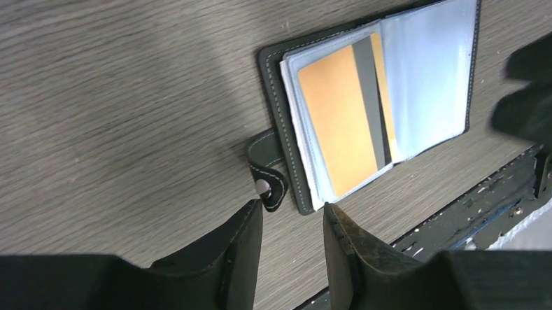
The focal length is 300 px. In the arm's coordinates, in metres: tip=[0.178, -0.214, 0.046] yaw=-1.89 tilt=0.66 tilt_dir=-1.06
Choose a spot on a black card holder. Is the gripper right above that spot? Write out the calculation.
Black card holder: at (271, 148)
Spot straight below the gripper: (271, 187)
Offset right in the picture ≈ 0.005 m
Offset up in the picture ≈ 0.019 m
Picture right, in the arm's axes = (cos(yaw), sin(yaw)) = (cos(-1.89), sin(-1.89)) = (-0.314, -0.949)
Picture up, in the arm's axes = (-sin(yaw), cos(yaw)) = (0.949, -0.314)
Move = offset right · picture right + offset up · picture up = 0.005 · (-0.314, -0.949) + 0.019 · (0.949, -0.314) = (0.016, -0.011) m
New position = tip + move = (0.178, -0.214) + (0.016, -0.011) = (0.194, -0.225) m
Distance to move = √(0.016² + (-0.011)²) = 0.019 m
Lined up (within 0.02 m)? 0.019 < 0.02, so yes
